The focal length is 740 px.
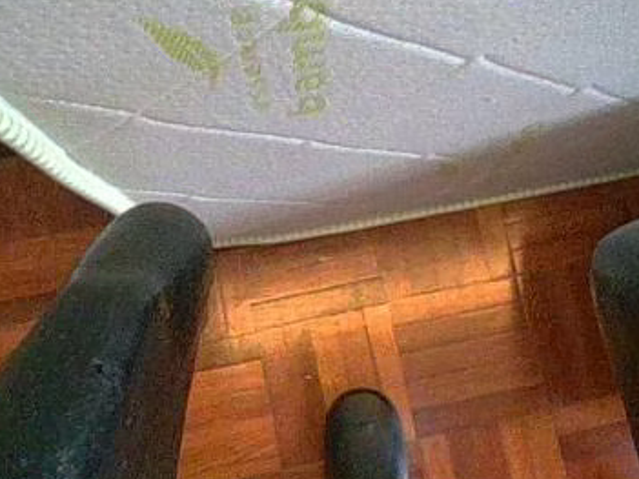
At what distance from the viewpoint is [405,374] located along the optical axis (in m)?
0.66

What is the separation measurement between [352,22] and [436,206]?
414mm

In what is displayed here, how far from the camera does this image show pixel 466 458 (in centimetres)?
64.9

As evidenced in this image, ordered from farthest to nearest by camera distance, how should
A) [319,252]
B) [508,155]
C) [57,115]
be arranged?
[319,252] → [508,155] → [57,115]

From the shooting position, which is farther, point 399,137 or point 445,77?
point 399,137

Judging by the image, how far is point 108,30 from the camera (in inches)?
8.74

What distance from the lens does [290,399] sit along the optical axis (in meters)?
0.67

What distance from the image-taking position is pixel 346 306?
67.4 centimetres

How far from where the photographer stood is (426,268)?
674 millimetres

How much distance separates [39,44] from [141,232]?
0.14 m

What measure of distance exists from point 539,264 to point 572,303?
0.146ft

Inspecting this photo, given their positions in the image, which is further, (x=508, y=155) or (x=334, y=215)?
(x=334, y=215)

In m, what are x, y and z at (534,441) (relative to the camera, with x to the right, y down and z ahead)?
(0.188, 0.176, 0.647)

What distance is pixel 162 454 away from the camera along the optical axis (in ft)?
0.25

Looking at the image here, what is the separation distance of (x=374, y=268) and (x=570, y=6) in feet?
1.40

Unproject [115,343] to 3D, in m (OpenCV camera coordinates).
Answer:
(-0.019, 0.010, 0.070)

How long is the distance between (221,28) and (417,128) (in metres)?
0.17

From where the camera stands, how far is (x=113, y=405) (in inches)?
2.55

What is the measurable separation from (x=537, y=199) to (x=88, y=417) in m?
0.65

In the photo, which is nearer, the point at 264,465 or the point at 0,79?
the point at 0,79

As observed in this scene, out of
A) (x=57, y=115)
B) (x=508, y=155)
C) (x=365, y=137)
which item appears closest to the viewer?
(x=57, y=115)

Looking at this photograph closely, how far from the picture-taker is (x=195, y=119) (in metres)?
0.31

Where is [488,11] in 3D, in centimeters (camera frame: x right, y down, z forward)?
(6.0, -8.1, 25.9)
